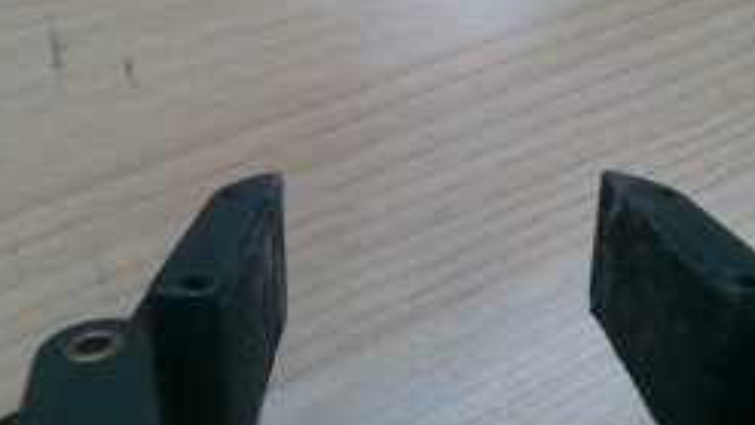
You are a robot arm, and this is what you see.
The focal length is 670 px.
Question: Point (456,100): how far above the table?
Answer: About 0.0 centimeters

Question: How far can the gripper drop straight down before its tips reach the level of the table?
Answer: About 5.0 centimeters

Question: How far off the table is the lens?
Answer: About 14.6 centimeters

